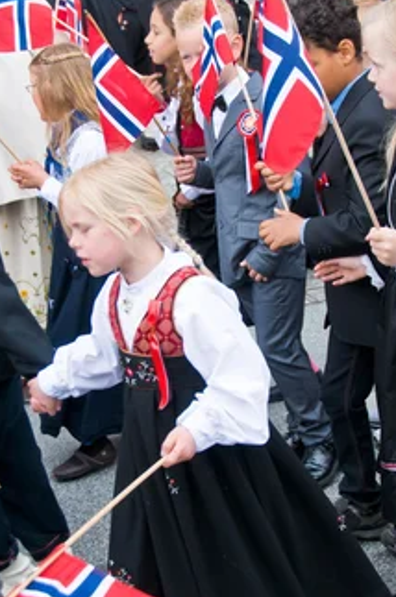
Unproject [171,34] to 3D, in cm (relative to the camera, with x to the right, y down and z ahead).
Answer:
(-12, -115, 516)

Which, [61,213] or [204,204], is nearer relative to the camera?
[61,213]

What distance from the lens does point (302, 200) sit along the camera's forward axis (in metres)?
4.28

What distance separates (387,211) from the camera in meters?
3.42

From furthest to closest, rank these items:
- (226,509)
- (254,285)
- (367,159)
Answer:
1. (254,285)
2. (367,159)
3. (226,509)

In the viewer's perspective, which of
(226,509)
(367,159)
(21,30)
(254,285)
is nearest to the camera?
(226,509)

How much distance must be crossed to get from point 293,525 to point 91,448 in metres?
1.96

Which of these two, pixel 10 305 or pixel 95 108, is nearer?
pixel 10 305

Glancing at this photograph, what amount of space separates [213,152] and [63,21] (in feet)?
6.69

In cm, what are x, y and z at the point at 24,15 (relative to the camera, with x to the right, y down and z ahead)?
(-78, -128, 535)

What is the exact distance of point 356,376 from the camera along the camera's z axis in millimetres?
3900

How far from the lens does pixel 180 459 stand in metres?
2.86

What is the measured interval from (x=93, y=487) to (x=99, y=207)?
79.8 inches

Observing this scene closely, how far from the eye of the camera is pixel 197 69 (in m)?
4.64

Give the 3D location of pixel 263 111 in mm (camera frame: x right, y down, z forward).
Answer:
(205, -582, 3712)

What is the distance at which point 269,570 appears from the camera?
3.13 metres

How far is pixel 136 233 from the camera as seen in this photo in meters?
3.07

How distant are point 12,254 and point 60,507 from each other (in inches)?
90.0

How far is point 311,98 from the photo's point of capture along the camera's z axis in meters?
3.53

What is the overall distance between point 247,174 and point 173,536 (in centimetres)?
170

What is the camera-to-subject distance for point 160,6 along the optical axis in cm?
528

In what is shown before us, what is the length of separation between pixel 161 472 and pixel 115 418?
184 cm
